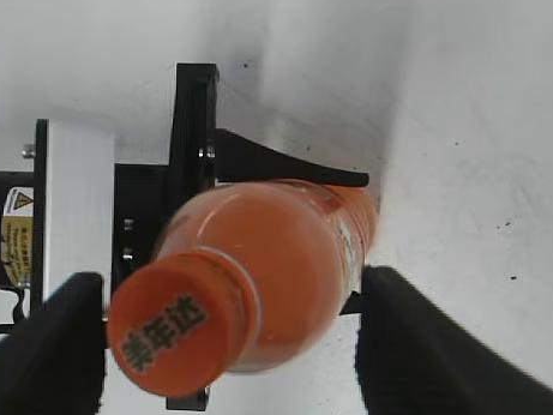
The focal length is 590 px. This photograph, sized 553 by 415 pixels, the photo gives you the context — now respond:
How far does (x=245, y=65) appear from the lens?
0.357 metres

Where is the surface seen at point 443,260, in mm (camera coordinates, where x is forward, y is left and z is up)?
(341, -94, -30)

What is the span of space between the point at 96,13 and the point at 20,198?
0.570ft

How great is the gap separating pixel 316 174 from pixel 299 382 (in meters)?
0.162

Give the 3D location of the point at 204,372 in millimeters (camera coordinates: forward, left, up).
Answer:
(118, 14, -33)

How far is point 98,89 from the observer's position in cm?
37.9

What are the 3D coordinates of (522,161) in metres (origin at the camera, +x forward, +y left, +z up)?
(0.328, -0.132, 0.025)

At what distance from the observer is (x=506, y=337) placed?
0.336m

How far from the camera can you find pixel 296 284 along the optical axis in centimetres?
15.1

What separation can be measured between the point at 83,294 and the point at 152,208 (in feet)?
0.452

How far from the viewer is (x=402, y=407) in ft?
0.317

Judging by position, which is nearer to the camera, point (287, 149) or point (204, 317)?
point (204, 317)

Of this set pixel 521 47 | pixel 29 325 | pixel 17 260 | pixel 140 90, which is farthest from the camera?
pixel 140 90

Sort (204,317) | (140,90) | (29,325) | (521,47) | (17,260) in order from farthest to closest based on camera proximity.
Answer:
(140,90)
(521,47)
(17,260)
(204,317)
(29,325)

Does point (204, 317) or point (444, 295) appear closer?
point (204, 317)

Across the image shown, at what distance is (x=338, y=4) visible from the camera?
0.343m

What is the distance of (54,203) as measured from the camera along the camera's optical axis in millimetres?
181

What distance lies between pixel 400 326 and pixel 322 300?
64 millimetres

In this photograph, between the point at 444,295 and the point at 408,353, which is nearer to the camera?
the point at 408,353

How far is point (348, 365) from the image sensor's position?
1.169 feet

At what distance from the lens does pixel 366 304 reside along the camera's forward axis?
0.112 metres

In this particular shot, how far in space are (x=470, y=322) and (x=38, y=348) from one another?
0.294m

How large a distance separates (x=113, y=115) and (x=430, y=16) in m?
0.202
